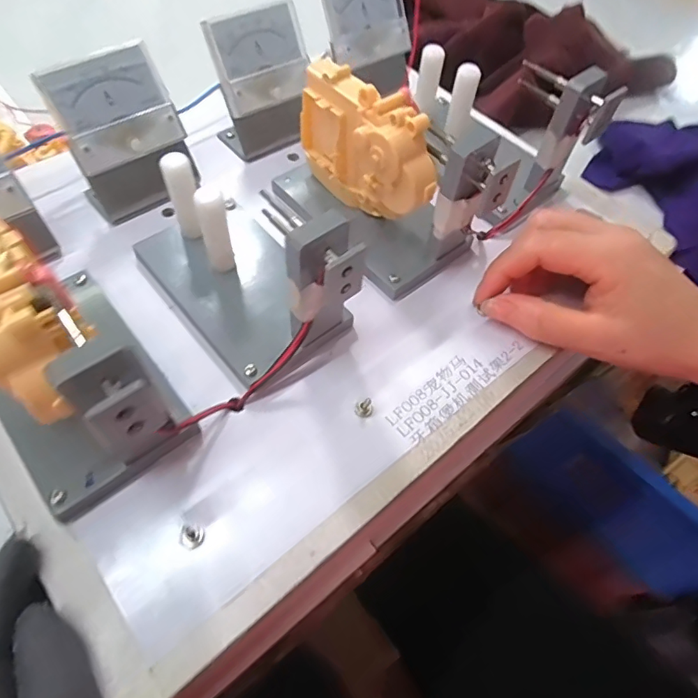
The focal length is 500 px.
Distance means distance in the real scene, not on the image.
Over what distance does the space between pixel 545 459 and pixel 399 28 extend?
70.3 centimetres

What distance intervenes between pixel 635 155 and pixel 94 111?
1.421 ft

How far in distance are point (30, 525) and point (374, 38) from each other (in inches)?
14.74

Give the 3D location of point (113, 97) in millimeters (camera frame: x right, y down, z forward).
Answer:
(-135, -144, 285)

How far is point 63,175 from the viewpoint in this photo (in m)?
0.322

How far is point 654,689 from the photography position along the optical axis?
17.33 inches

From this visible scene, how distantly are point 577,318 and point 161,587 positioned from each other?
23.7cm

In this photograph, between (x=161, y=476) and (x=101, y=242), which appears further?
(x=101, y=242)

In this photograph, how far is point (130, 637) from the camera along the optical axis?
0.635 ft

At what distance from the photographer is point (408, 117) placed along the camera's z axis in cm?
25.4

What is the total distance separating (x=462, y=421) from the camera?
253mm

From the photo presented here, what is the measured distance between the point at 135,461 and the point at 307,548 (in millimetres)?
86

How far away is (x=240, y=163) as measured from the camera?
0.352 metres

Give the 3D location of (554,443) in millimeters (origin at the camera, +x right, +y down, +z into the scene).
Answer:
(344, 159, 837)

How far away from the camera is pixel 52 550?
208 mm

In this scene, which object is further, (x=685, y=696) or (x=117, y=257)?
(x=685, y=696)

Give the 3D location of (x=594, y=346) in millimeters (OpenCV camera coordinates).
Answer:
(132, -2, 267)

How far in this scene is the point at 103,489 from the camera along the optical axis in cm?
21.7

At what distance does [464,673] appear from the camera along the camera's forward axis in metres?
0.515

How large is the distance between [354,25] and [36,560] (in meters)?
0.378

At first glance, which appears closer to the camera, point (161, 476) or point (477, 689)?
point (161, 476)

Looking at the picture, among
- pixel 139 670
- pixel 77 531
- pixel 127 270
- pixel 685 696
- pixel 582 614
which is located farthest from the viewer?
pixel 582 614

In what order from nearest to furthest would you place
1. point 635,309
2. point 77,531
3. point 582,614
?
1. point 77,531
2. point 635,309
3. point 582,614
